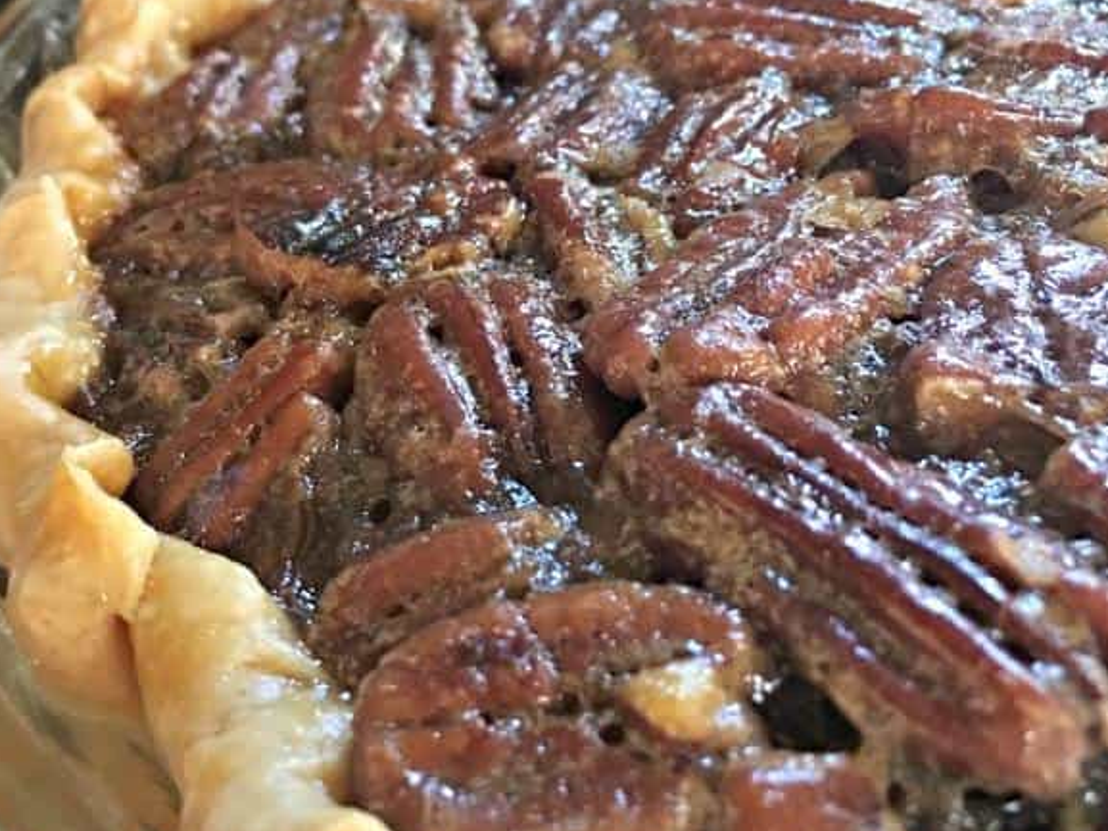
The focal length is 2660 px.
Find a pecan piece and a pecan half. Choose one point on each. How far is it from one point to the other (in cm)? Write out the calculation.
Pecan piece: pixel (880, 586), depth ≈ 14.9 cm
Pecan half: pixel (317, 225), depth ≈ 19.2 cm
Gap across the image ≈ 4.1 cm
Depth gap = 19.2 - 14.9 = 4.3 cm
Distance = √(gap across the image² + depth gap²) = √(4.1² + 4.3²) = 5.9 cm
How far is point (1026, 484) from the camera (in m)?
0.158
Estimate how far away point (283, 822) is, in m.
0.150
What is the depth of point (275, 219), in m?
0.193
